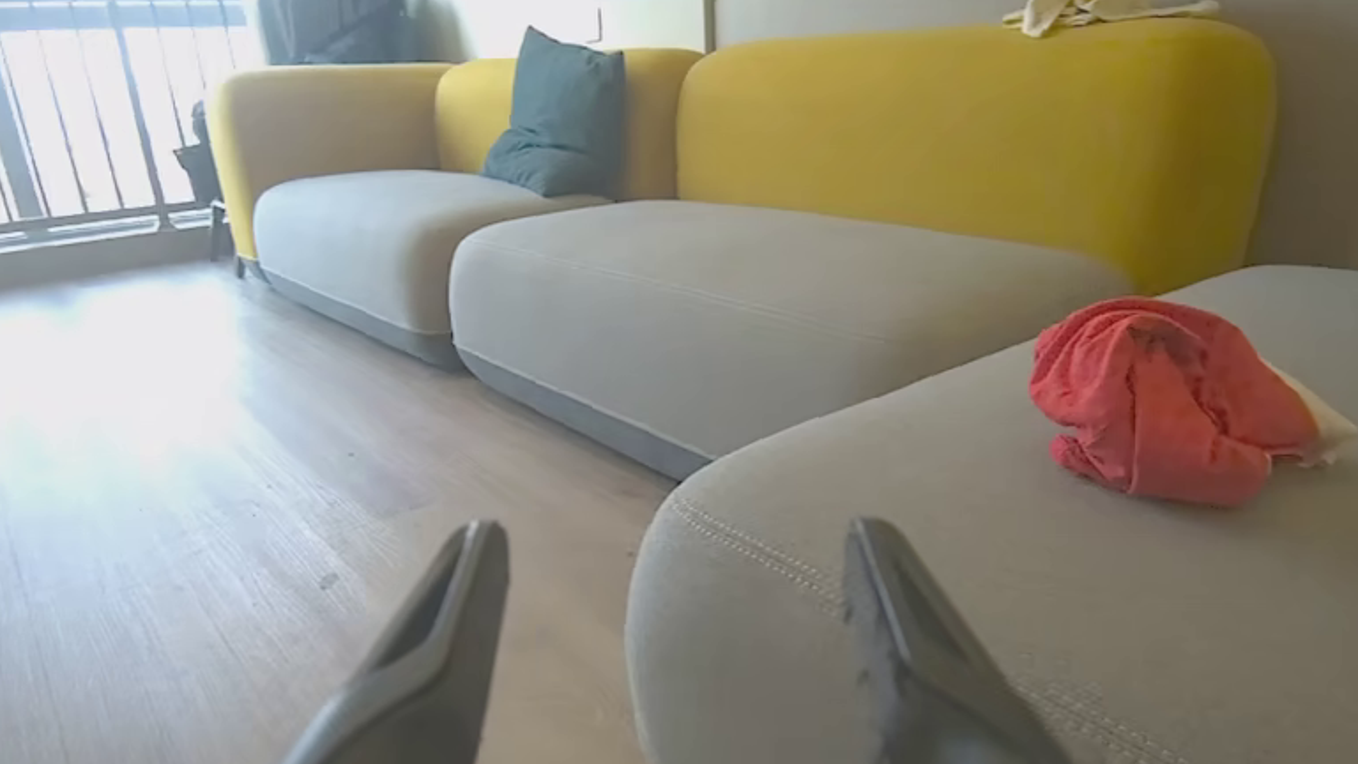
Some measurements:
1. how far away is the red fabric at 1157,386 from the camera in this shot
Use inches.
Roughly 19.3in.
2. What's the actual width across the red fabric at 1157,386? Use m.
Around 0.114m across.
